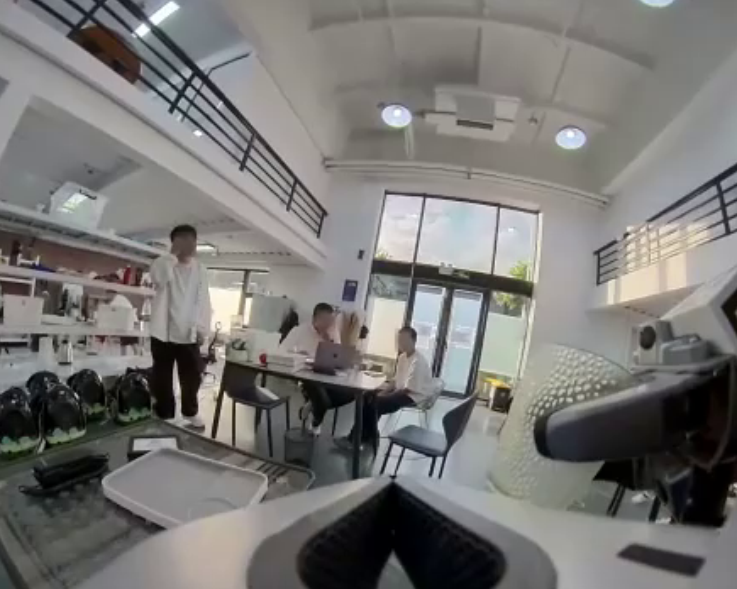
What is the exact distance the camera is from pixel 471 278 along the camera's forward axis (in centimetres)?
497.8

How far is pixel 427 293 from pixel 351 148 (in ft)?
12.287

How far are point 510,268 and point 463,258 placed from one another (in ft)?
3.257

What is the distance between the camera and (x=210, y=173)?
2.662 metres

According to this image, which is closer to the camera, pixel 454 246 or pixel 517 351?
pixel 517 351

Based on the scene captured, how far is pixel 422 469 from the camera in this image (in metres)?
1.706

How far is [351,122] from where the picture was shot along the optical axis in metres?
5.376

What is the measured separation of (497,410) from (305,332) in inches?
151.68

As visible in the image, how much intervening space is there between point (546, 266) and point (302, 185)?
4808 millimetres

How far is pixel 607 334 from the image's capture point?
3.715 metres

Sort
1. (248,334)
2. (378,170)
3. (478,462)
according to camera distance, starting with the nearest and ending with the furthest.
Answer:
(248,334) < (478,462) < (378,170)

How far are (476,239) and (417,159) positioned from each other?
2.070m

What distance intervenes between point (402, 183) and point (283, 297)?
11.470 ft

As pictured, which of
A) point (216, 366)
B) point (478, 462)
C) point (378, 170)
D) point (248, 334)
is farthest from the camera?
point (378, 170)

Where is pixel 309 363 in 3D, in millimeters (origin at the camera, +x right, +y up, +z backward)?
(-449, -501, -1841)

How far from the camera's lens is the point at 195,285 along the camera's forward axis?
189.9 centimetres

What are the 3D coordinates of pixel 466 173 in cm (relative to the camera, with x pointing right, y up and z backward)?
(188.3, 247.2, -482.3)

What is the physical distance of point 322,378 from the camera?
1514mm

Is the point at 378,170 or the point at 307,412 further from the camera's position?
the point at 378,170

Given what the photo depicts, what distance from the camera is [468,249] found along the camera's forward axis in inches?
201.39

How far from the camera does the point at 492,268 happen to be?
193.75 inches

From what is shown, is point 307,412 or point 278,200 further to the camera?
point 278,200

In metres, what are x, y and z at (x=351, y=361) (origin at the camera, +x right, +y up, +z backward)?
(-0.138, -0.521, -1.953)
